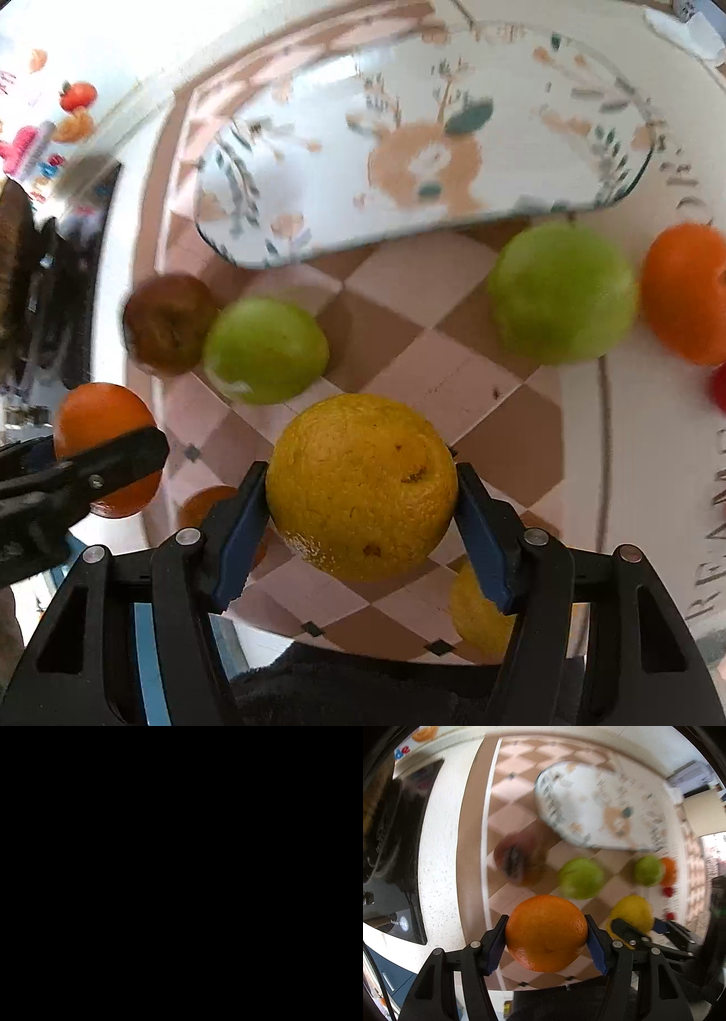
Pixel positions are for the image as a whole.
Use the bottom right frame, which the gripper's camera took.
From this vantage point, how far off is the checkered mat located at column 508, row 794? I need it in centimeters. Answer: 19.6 cm.
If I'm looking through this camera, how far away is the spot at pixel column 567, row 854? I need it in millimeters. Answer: 210 mm.
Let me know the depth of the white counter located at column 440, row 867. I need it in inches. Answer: 7.1 in.
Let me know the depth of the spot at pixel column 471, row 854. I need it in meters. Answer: 0.189 m.
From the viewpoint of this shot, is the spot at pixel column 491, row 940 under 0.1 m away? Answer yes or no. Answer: Yes.
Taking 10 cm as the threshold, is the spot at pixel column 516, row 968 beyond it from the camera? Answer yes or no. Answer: Yes.
